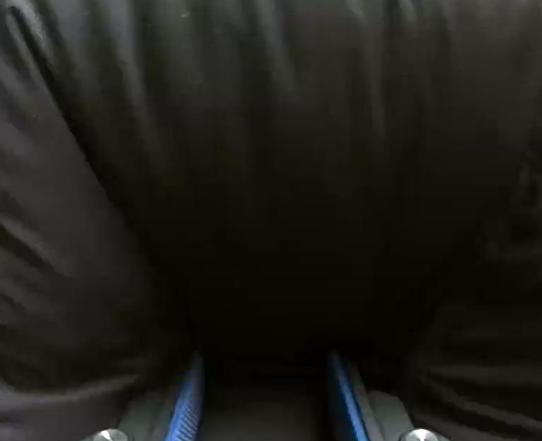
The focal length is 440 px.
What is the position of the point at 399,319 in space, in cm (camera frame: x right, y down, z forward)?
(3.4, 2.6, 11.0)

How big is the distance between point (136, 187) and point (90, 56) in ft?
0.090

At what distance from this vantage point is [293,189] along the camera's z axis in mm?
86

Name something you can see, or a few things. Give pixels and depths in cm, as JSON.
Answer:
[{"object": "black puffer jacket", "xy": [261, 98], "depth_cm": 7.8}]

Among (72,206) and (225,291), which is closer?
(72,206)

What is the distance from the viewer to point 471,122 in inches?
3.34

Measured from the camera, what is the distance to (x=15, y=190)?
0.075 m

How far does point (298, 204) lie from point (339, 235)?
1.2 centimetres

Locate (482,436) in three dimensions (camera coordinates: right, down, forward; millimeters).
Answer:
(55, 54, 93)

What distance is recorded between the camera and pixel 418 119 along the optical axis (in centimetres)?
8.4

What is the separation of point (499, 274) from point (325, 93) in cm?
6.2

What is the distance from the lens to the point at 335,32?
78 millimetres

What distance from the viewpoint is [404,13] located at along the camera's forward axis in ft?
0.259

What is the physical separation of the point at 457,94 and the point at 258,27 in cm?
4.3

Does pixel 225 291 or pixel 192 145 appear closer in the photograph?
pixel 192 145

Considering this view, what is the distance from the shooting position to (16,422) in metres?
0.079

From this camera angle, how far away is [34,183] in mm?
76
